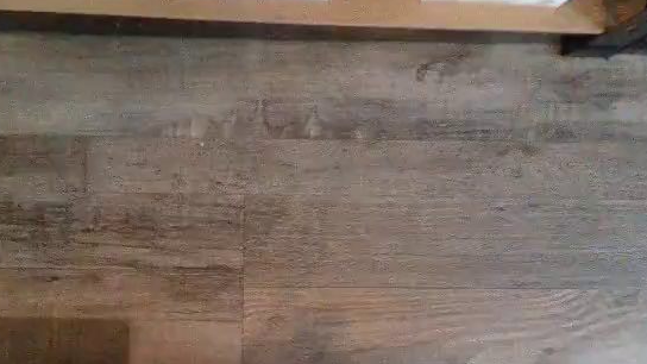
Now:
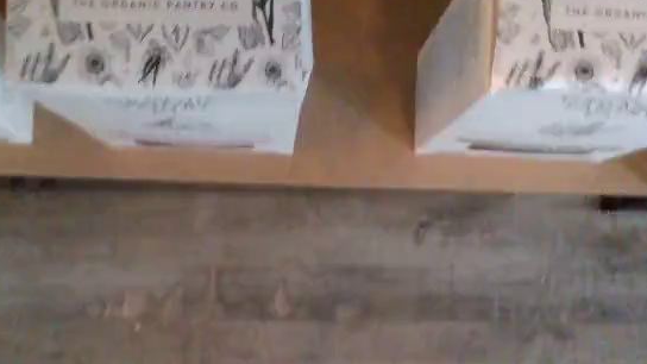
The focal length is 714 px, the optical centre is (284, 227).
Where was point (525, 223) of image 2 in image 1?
[502, 64]
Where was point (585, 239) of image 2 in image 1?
[549, 77]
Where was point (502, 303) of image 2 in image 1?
[483, 127]
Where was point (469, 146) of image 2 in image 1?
out of view
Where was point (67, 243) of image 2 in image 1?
[146, 77]
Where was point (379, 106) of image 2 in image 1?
out of view
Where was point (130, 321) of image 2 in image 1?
[196, 139]
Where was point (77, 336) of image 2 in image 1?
[156, 149]
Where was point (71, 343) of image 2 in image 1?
[152, 155]
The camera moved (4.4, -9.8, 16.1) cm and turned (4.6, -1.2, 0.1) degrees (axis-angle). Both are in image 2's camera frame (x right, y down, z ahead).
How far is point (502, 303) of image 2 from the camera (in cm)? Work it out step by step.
Same point in image 1: (483, 127)
Lens distortion: small
Without the rotation = (483, 127) rotated by (-4.6, 1.2, -0.1) degrees = (497, 184)
Shift in y = 184 − 303 = -119 px
Pixels from centre = 184 − 227 = -43 px
Depth = (focal length × move down − pixels from centre × move ahead) ÷ shift = (714 × (-9.8) − (-43) × 16.1) ÷ (-119) = (-6997.2 − (-692.3)) ÷ (-119) = -6304.9 ÷ (-119) = 53.0 cm
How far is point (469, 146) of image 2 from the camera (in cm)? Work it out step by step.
Same point in image 1: out of view, so can't triangulate
Depth by eye ≈ 43.2 cm
